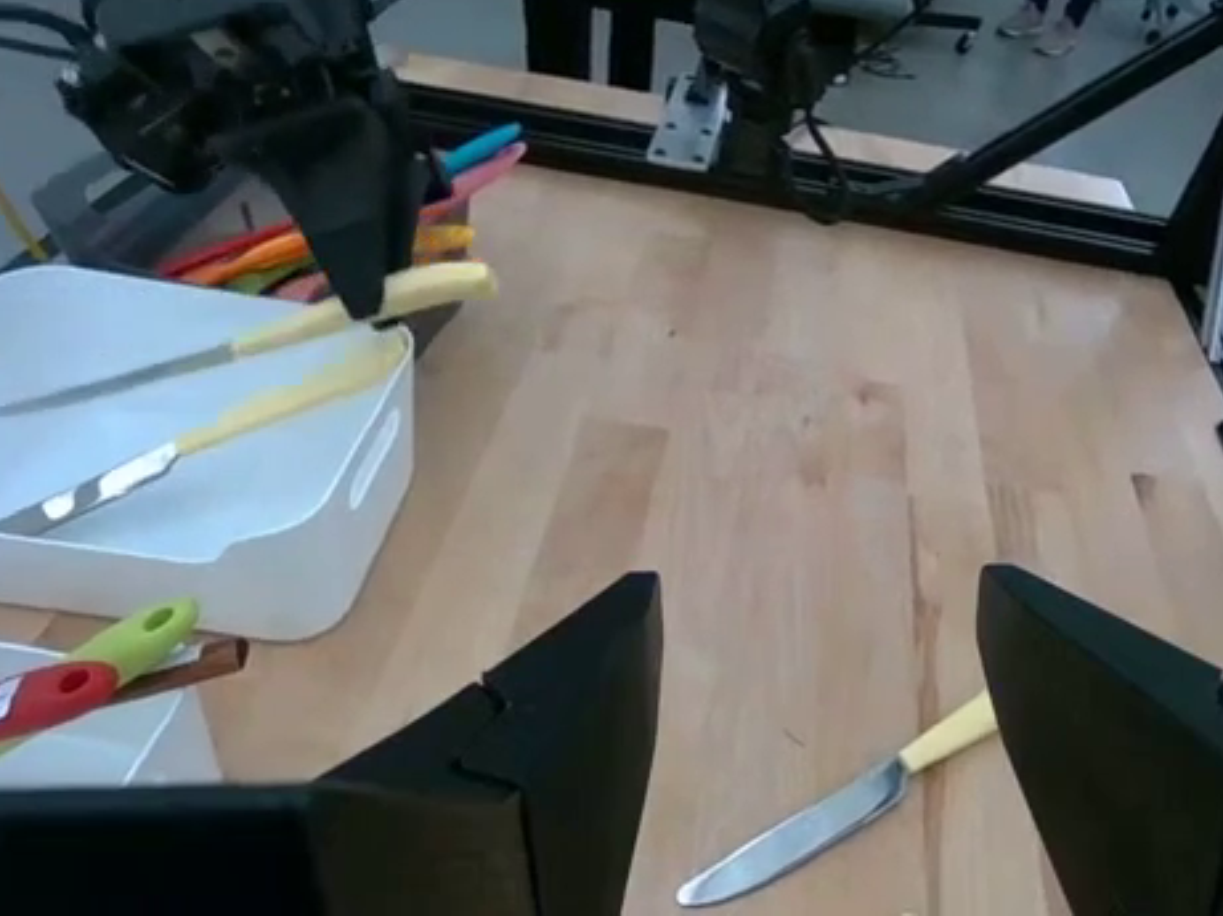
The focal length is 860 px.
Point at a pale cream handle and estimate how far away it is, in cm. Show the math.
Location: (340, 381)
Edges: (183, 456), (404, 345)
Span in pixels = √((404 − 183)² + (456 − 345)²) = 247 px
True span ≈ 10.7 cm
Depth = focal length × true span ÷ span in pixels = 860 × 10.7 ÷ 247 = 37.3 cm
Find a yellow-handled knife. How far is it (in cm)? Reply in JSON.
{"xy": [423, 288], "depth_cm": 34.2}
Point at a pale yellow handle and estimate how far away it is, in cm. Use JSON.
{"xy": [972, 720], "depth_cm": 37.0}
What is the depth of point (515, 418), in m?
0.482
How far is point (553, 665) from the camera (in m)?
0.078
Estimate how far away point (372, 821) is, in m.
0.040
